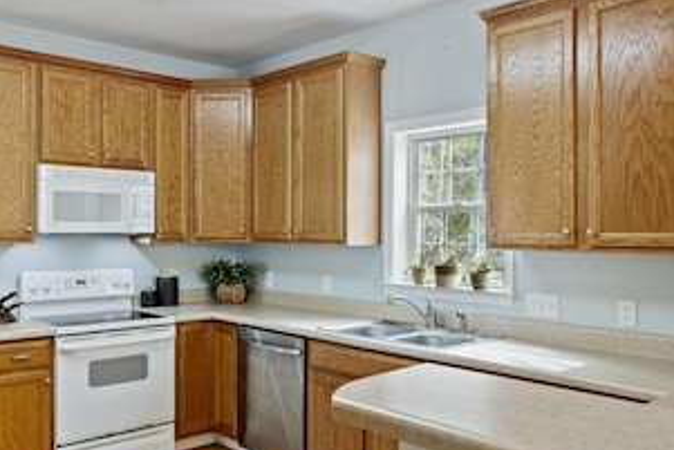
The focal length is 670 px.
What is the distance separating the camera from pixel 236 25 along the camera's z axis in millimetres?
4138

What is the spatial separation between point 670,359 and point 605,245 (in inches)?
22.4

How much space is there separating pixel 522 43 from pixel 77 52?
2824 millimetres

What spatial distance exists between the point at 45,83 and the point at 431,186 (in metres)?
2.34

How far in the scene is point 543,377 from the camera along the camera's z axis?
2.62 m

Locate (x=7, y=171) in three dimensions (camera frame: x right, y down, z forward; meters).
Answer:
(-1.88, -0.30, 3.69)

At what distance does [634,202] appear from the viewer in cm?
270

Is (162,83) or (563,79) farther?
(162,83)

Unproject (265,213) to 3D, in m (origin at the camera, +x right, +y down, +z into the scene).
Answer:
(-0.50, -0.07, 4.53)

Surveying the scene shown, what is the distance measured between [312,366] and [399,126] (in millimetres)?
1495

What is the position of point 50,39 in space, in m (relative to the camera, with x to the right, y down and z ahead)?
(-1.84, -1.18, 4.17)

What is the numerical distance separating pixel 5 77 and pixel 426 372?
3.36 m

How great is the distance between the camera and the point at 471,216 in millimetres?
3772

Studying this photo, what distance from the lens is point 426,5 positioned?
12.5 feet

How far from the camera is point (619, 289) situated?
3083 millimetres

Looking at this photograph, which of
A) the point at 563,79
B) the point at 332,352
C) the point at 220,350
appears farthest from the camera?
the point at 220,350

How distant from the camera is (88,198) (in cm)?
401

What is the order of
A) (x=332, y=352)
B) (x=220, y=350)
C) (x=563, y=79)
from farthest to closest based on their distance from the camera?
(x=220, y=350) → (x=332, y=352) → (x=563, y=79)

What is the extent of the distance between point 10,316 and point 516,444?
137 inches

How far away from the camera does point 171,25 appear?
4.10m

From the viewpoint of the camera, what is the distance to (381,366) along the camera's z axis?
10.6ft

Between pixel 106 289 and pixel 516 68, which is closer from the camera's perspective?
pixel 516 68
